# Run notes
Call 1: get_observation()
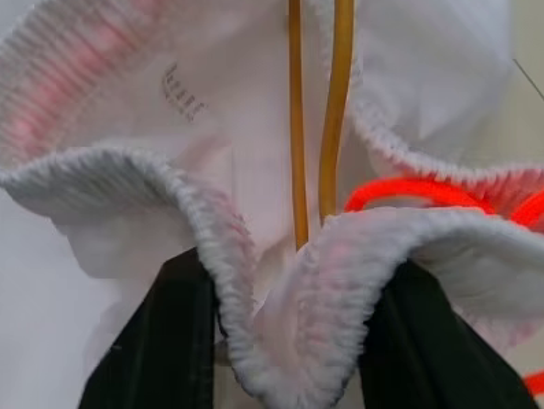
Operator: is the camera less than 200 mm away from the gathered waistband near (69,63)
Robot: yes
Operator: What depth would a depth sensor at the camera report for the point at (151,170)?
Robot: I'd estimate 79 mm.
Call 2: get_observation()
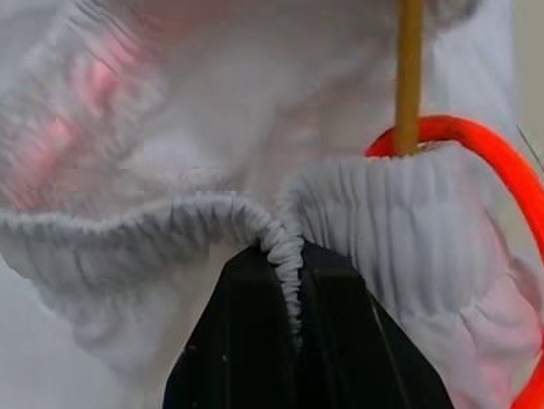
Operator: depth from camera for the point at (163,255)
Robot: Around 93 mm.
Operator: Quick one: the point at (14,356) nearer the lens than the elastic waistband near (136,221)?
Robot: no
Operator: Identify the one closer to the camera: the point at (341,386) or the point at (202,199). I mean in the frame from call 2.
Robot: The point at (341,386) is nearer.
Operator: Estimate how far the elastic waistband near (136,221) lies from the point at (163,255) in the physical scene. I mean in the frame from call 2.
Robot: I'd say 9 mm.
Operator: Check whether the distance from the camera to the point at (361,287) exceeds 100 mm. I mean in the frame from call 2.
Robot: no
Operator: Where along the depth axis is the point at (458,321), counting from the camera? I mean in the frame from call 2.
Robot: Close to 90 mm.
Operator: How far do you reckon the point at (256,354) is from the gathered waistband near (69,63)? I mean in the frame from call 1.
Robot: roughly 68 mm
